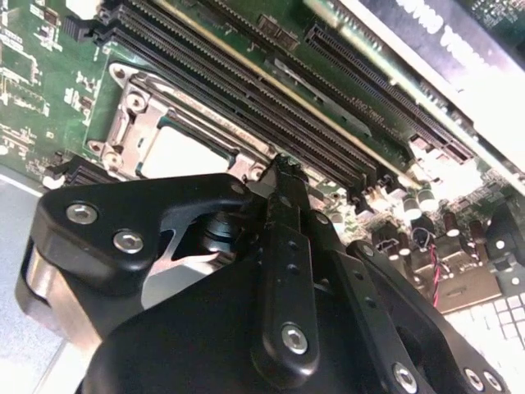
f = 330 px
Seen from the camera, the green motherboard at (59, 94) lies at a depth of 0.165m.
